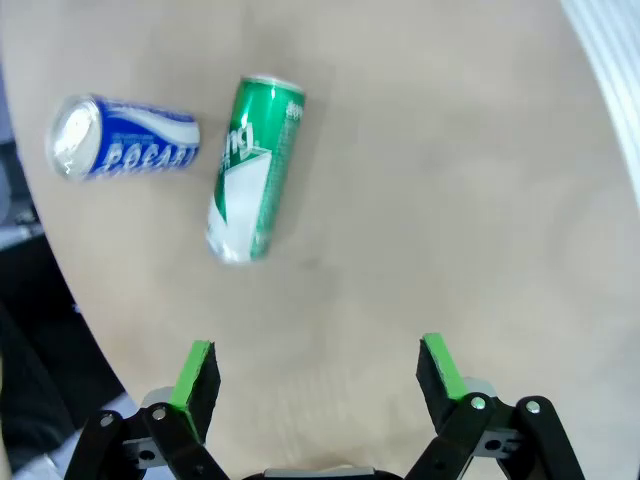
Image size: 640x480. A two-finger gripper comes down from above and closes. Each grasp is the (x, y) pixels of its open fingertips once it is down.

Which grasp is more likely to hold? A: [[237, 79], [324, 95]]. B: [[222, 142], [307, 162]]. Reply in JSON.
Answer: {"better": "B", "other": "off_balance"}

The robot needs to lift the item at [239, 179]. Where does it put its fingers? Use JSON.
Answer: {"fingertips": [[218, 160], [300, 182]]}

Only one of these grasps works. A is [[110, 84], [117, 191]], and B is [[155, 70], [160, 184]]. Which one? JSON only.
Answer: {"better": "A", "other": "misses"}

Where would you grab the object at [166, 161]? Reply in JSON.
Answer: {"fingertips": [[100, 192], [110, 85]]}

